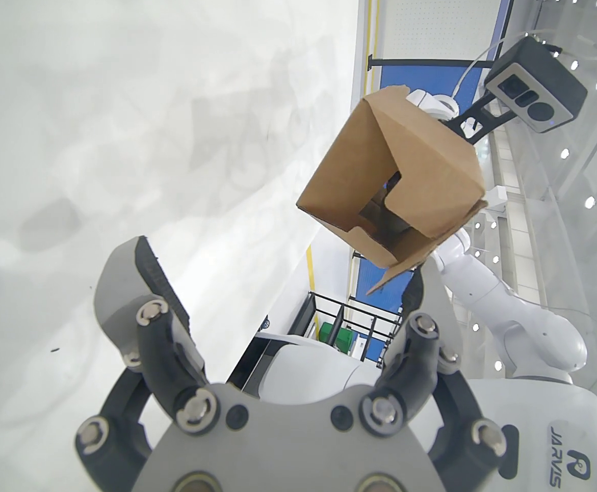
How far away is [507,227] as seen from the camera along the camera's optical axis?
4764 mm

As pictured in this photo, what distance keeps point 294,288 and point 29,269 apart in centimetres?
219.3

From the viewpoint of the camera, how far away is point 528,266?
13.978ft

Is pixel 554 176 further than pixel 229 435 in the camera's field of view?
Yes

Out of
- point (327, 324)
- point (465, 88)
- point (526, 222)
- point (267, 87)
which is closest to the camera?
point (267, 87)

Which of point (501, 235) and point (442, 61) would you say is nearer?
point (442, 61)

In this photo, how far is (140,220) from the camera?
17.4 cm

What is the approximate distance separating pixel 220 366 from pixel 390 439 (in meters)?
0.35

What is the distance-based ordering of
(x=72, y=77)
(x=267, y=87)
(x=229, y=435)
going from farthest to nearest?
(x=267, y=87) > (x=72, y=77) > (x=229, y=435)

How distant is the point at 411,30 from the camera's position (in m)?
2.24

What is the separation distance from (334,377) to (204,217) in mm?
435

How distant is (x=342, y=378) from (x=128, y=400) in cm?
50.0

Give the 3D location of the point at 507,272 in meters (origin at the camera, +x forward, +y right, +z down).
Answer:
(4.481, 3.909, 0.491)

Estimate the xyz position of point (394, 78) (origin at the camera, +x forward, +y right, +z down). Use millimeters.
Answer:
(2510, 1009, -1760)

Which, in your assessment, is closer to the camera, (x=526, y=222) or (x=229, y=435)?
(x=229, y=435)

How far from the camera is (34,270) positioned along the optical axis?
0.12 m

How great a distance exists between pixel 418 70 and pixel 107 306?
3.16m

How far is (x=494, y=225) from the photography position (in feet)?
16.21

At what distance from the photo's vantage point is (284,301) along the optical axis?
2113 mm

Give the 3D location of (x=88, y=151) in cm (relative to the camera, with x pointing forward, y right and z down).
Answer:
(13.1, -12.1, -5.5)

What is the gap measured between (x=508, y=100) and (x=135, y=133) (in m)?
0.28

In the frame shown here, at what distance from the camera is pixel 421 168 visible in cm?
12.9

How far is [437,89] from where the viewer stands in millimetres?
2376
